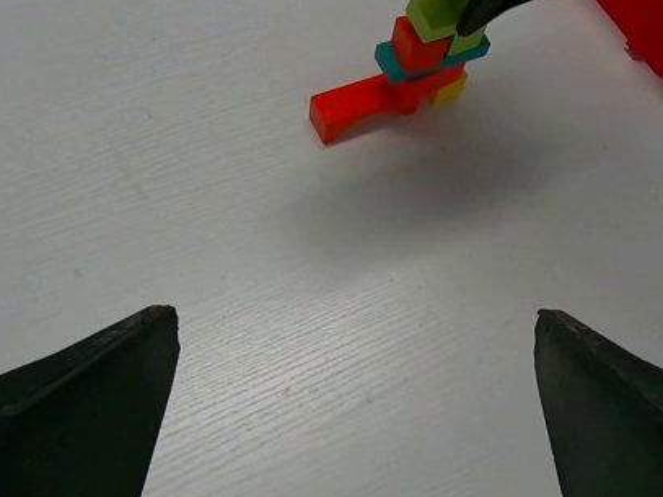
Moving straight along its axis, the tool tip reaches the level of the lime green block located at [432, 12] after 26.5 centimeters.
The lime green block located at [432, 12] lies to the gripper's right.
